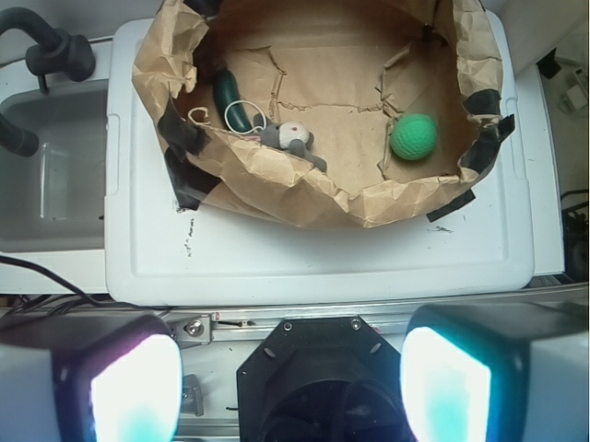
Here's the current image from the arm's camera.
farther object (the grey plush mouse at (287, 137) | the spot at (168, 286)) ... The spot at (168, 286).
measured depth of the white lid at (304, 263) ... 0.292 m.
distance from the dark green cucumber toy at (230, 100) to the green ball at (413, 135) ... 0.170 m.
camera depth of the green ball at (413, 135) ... 0.270 m.
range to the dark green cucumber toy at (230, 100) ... 0.278 m.
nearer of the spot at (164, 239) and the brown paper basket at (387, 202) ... The brown paper basket at (387, 202).
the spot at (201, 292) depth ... 0.291 m.
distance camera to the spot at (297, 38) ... 0.299 m.
